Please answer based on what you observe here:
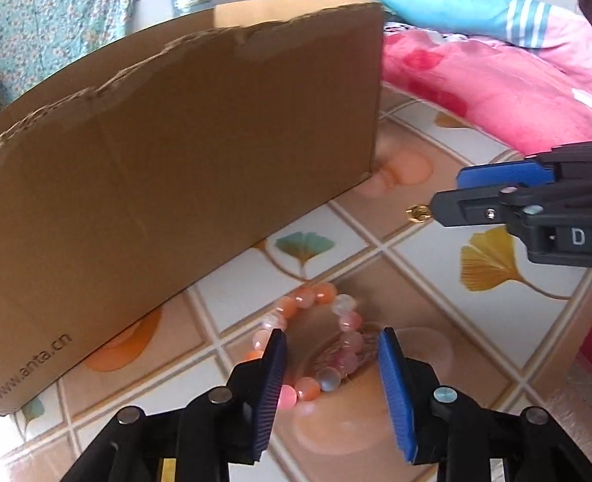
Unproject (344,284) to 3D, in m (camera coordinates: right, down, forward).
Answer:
(0.023, 0.021, 0.149)

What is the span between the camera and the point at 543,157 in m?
0.13

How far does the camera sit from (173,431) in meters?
0.07

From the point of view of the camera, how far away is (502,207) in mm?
109

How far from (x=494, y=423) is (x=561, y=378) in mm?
85

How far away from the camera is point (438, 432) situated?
2.32 inches

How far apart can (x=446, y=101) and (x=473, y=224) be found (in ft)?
0.67

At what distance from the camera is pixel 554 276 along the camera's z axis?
0.13 metres

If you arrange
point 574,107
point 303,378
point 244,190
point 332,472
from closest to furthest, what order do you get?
point 332,472 → point 303,378 → point 244,190 → point 574,107

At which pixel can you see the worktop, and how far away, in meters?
(433,294), 0.139 meters

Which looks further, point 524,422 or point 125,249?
point 125,249

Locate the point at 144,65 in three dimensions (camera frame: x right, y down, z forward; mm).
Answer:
(-51, -57, 82)

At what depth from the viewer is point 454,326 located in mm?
126

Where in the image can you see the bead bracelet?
(316, 345)

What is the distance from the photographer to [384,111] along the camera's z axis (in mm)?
246

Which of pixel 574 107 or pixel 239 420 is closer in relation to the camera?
pixel 239 420

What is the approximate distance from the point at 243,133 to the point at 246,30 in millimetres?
44

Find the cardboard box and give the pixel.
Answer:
[154,167]

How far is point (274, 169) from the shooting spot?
0.15 m

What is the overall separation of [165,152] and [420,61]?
0.32 meters
